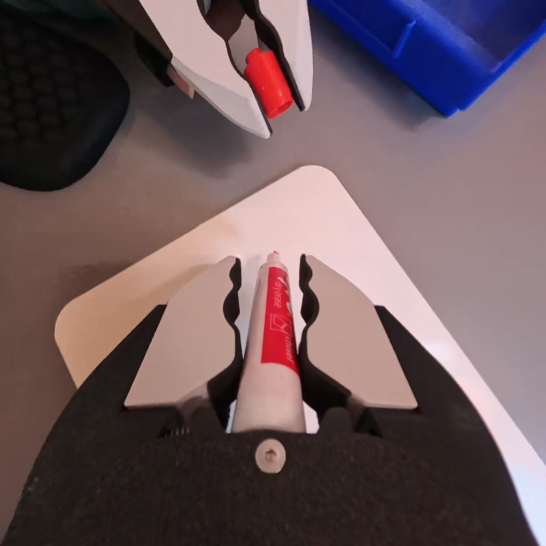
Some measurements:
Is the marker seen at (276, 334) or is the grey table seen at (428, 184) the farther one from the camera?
The grey table.
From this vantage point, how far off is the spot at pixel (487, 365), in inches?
About 6.9 in.
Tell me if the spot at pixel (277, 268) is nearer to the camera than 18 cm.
Yes.
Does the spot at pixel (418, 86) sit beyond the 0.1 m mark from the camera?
Yes.
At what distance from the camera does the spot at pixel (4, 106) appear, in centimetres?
About 19.0 cm.
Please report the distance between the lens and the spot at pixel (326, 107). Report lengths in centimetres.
About 21.2 cm.
